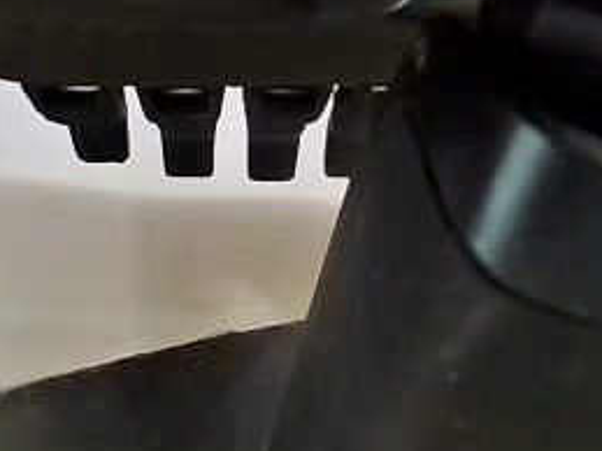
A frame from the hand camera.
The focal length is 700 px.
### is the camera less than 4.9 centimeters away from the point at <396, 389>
nope

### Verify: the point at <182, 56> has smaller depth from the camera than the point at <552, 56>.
nope

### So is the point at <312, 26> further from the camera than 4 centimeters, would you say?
yep

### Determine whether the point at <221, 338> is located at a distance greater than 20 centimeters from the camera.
nope

